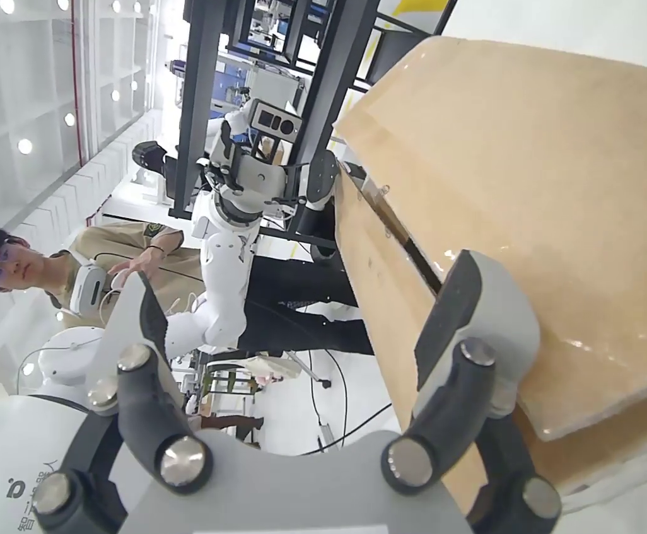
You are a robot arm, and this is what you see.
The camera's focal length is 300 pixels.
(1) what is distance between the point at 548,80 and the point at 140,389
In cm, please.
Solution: 20.7 cm.
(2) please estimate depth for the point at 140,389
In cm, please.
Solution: 6.8 cm.
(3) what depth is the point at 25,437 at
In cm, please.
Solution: 34.4 cm.
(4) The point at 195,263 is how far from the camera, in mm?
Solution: 946 mm.
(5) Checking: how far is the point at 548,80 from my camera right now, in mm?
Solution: 140 mm.
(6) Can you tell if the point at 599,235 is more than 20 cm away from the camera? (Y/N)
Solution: N.
